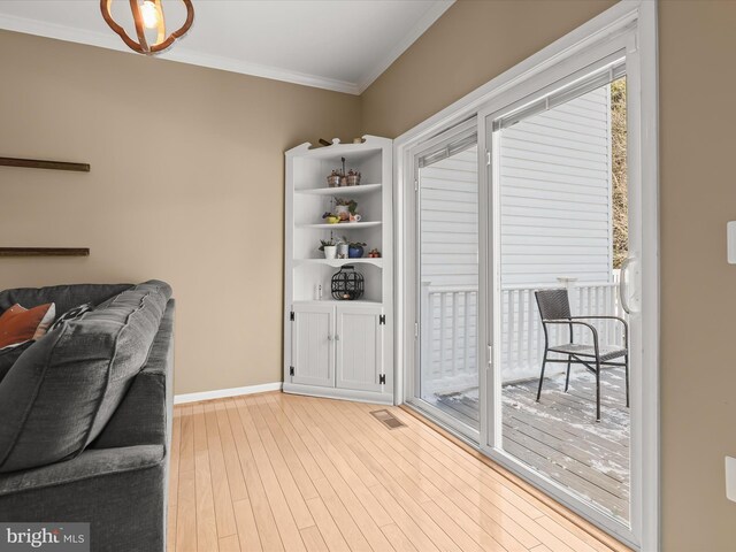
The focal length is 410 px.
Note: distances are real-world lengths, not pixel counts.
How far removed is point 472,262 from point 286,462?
5.30ft

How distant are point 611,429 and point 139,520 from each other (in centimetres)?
231

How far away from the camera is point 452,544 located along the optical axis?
62.8 inches

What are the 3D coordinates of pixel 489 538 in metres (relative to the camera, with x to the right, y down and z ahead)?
(0.49, 1.05, 1.63)

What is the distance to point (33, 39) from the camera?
2881 mm

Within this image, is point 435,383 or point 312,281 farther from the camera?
point 312,281

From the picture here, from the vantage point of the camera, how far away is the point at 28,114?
9.41 feet

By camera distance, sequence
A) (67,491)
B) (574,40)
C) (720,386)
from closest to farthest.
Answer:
(67,491) → (720,386) → (574,40)

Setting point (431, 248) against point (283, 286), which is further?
point (283, 286)

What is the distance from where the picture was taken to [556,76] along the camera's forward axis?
187 centimetres

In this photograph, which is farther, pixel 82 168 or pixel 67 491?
pixel 82 168

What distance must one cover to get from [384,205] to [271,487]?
84.3 inches

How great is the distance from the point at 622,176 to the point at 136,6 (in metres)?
2.08

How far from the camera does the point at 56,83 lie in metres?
2.94

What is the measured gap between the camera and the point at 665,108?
1.41 meters

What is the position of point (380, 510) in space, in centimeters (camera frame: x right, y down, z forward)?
(5, 105, 182)

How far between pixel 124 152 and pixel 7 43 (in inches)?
38.5

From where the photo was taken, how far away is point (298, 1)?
266 centimetres

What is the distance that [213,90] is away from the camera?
3383mm

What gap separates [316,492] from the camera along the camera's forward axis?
1.96m

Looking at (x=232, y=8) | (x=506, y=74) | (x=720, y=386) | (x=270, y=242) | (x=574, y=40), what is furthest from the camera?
(x=270, y=242)

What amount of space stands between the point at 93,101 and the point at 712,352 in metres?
3.91

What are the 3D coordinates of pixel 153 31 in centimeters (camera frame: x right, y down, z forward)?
(-163, -186, 308)
